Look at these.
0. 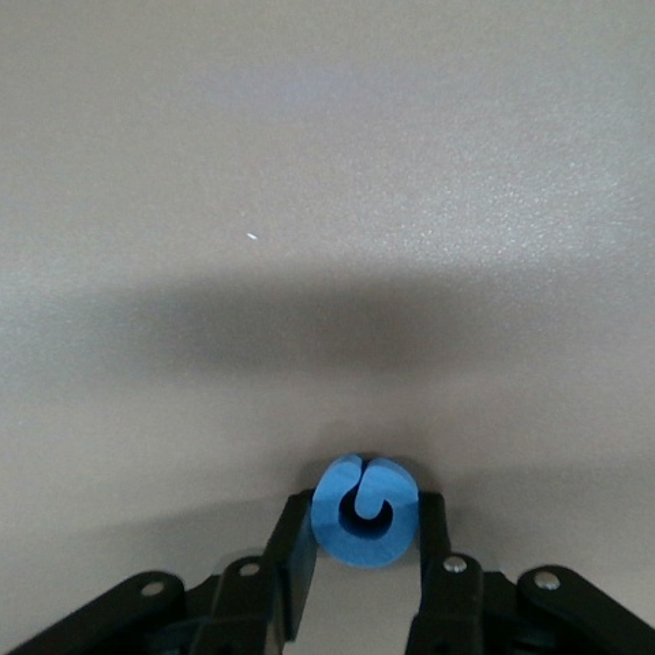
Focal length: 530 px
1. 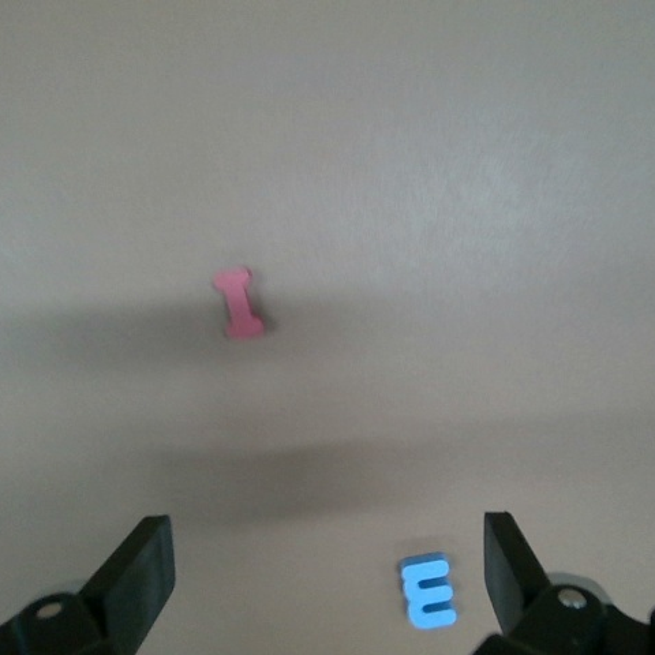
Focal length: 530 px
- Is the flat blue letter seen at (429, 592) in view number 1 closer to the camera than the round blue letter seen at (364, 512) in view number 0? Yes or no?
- No
